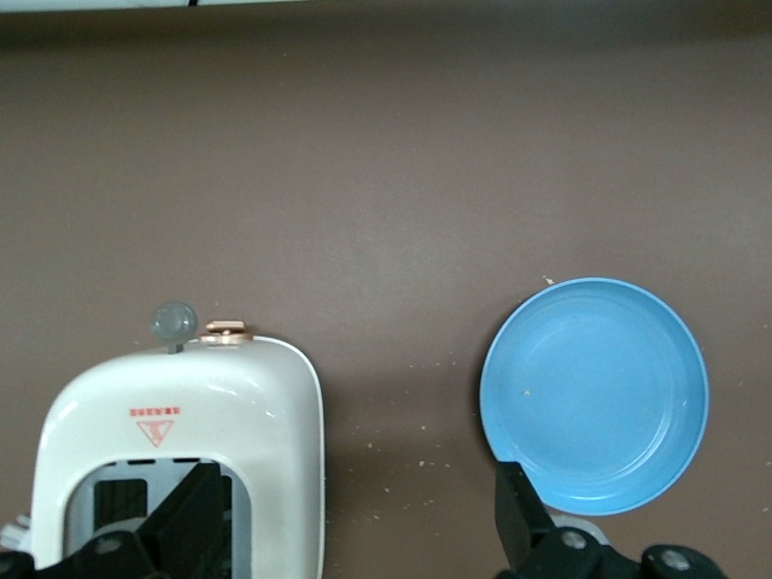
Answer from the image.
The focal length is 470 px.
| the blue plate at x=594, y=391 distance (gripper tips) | 30.6 centimeters. |
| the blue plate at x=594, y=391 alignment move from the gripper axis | 18.7 centimeters right, 4.3 centimeters down. |
